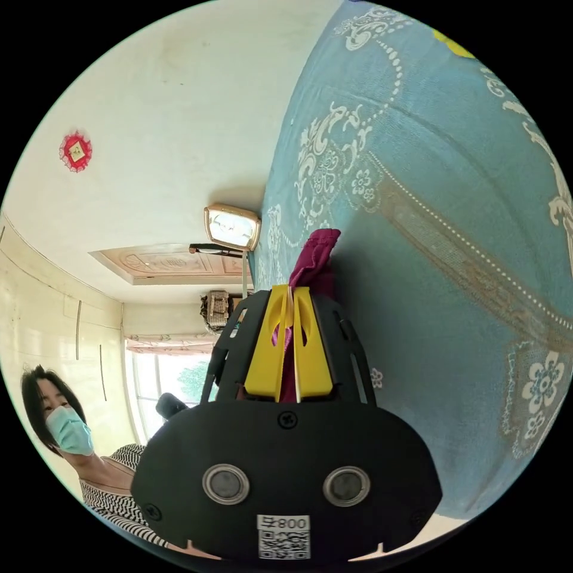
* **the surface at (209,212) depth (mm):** 911
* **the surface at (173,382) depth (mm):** 2772
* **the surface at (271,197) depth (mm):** 701
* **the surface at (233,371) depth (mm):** 64
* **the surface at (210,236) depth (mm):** 1159
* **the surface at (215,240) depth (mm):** 1205
